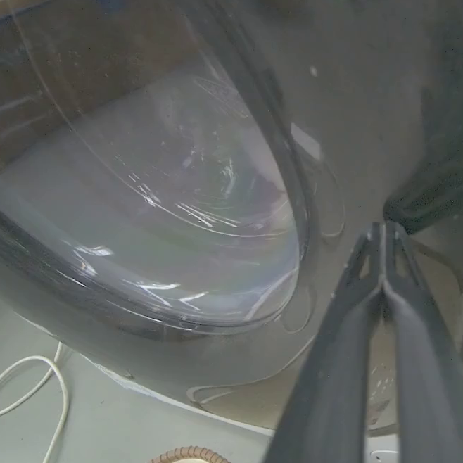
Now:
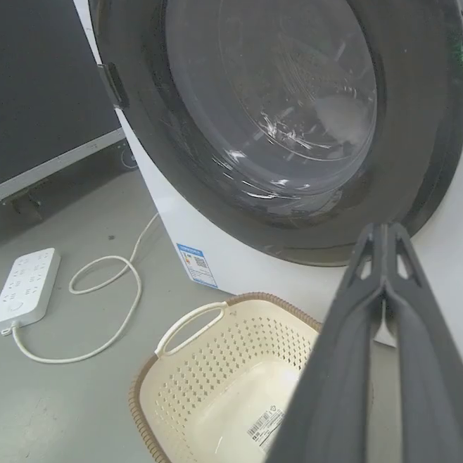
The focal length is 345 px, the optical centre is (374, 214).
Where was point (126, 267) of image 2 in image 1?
[49, 371]
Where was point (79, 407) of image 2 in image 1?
out of view
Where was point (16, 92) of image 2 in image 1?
out of view
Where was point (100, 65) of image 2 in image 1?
out of view
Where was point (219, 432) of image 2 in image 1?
out of view
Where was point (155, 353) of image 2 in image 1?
out of view
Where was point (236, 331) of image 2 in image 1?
out of view
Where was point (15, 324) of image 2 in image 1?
out of view
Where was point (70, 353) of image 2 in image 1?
out of view
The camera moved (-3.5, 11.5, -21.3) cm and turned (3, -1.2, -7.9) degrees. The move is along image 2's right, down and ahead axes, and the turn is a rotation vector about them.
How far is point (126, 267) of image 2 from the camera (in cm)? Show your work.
Match in image 1: (49, 371)
Lens distortion: too large to triangulate
Depth by eye: about 85.8 cm
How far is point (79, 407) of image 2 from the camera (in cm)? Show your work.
Match in image 1: out of view, so can't triangulate
Depth by eye: about 57.4 cm
